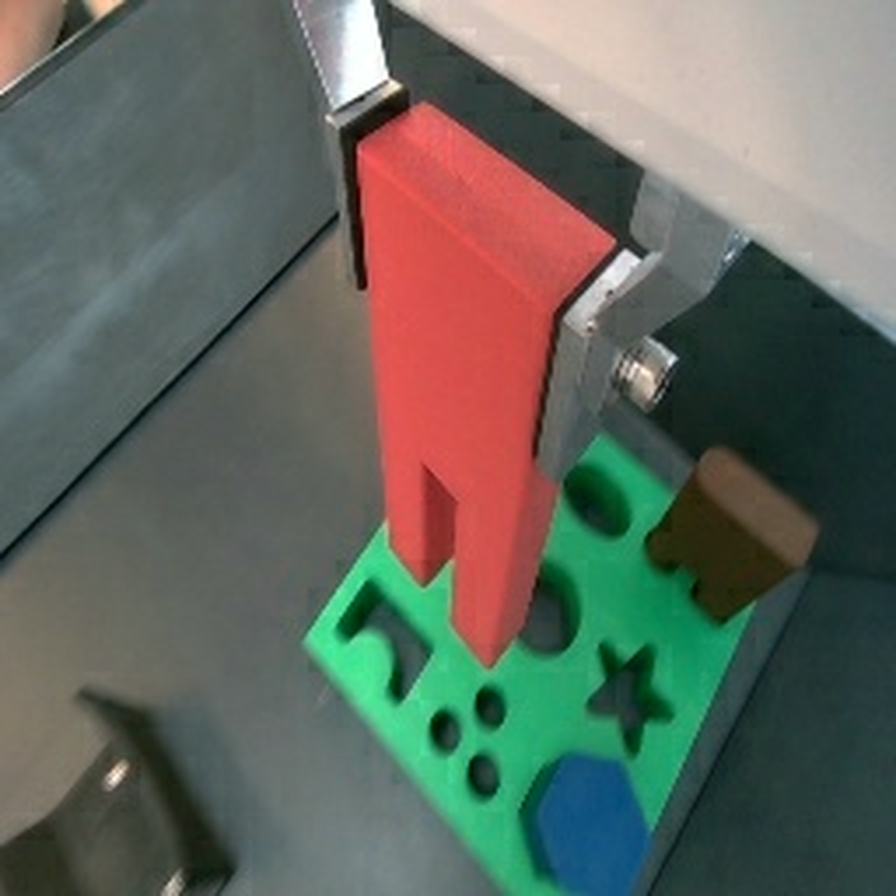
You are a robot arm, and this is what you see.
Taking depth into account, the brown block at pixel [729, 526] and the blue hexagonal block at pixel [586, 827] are 5.7 inches apart.
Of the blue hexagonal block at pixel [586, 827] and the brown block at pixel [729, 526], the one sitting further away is the brown block.
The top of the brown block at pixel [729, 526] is 5.9 inches above the table.
